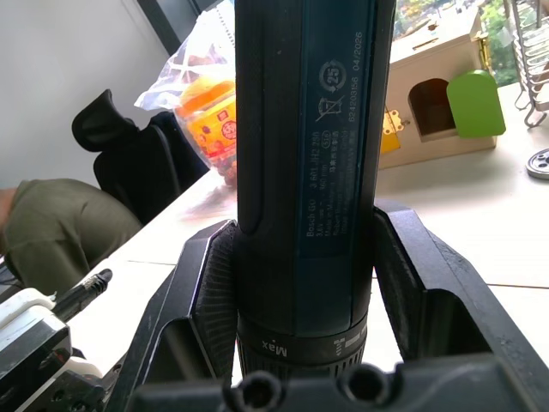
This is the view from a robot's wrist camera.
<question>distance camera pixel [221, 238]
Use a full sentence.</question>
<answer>Pixel [221, 238] has a depth from the camera of 8.1 centimeters.</answer>
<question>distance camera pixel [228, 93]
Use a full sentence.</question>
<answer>Pixel [228, 93] has a depth from the camera of 54.2 centimeters.</answer>
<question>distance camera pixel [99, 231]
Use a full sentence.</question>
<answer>Pixel [99, 231] has a depth from the camera of 79.2 centimeters.</answer>
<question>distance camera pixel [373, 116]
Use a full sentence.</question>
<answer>Pixel [373, 116] has a depth from the camera of 6.9 centimeters.</answer>
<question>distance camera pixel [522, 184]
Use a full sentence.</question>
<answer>Pixel [522, 184] has a depth from the camera of 26.3 centimeters.</answer>
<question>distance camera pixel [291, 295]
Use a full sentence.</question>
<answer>Pixel [291, 295] has a depth from the camera of 7.9 centimeters.</answer>
